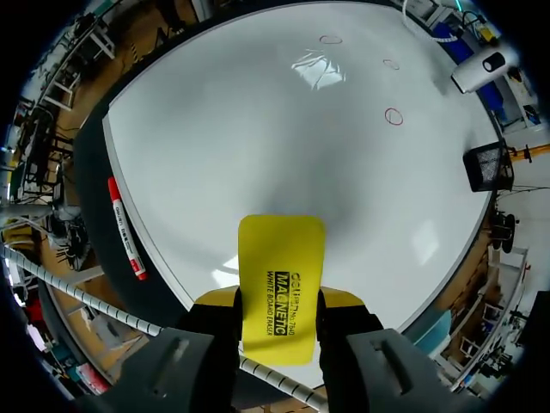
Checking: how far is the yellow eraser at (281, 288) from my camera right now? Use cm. 9.0 cm
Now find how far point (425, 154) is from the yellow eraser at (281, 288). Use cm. 25.6 cm
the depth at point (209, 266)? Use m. 0.175 m
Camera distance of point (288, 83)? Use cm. 17.9 cm
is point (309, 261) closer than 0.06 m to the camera no
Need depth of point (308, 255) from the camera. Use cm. 9.1 cm
